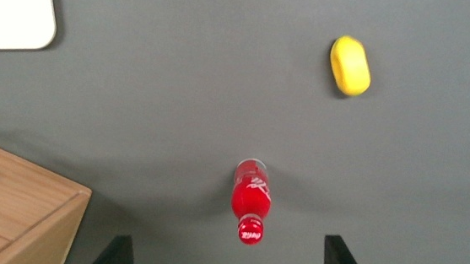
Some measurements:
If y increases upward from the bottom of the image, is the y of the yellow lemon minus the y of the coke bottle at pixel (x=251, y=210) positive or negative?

positive

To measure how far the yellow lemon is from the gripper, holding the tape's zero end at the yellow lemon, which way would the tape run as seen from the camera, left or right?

left

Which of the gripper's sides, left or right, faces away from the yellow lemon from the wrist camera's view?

left

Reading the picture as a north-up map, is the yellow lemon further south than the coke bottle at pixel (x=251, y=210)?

no

